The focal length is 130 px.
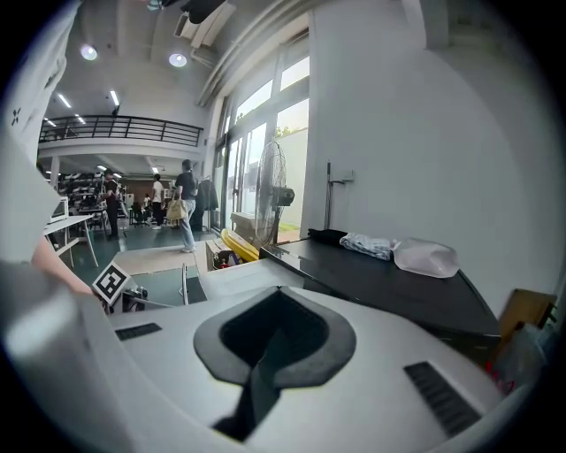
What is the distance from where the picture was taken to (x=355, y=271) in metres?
0.288

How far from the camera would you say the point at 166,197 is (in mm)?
4774

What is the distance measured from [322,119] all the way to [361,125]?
366 millimetres

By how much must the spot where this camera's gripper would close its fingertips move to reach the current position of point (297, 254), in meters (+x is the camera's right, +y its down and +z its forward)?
(0.059, 0.045, 0.287)

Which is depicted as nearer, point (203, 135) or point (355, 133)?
point (355, 133)

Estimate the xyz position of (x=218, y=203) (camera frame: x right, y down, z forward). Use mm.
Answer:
(-1746, -540, 3568)

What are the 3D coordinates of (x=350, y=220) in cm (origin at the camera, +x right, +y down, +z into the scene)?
(51.1, -1.0, 90.3)

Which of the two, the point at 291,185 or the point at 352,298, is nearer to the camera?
the point at 352,298

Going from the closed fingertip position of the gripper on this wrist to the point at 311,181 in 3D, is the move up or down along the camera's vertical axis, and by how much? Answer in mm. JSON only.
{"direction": "up", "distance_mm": 402}

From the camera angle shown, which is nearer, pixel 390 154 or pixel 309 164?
pixel 390 154

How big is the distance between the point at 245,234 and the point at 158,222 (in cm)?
528.9

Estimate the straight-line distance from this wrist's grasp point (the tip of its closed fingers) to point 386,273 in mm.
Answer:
320

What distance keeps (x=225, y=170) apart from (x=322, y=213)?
313.8 cm

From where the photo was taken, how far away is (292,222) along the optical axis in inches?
68.87

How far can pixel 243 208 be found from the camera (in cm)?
267.9

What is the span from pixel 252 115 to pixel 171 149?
375.9cm

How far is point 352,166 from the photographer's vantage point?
2.829ft

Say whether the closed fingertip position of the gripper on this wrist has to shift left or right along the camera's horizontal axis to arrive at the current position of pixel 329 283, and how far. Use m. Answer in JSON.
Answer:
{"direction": "right", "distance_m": 0.103}

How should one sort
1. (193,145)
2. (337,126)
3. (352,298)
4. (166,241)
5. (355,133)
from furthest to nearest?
1. (193,145)
2. (166,241)
3. (337,126)
4. (355,133)
5. (352,298)

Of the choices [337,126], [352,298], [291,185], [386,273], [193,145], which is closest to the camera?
[352,298]

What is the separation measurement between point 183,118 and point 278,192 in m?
6.056

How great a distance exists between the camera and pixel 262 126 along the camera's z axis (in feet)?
7.196

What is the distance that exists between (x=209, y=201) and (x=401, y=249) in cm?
372.3

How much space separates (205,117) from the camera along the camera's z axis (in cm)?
427.3

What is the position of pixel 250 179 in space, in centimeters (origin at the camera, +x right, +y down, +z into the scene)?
(-57.2, -82.7, 246.9)

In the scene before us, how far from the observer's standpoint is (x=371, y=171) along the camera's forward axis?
76.9 centimetres

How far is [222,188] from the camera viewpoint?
3.373 m
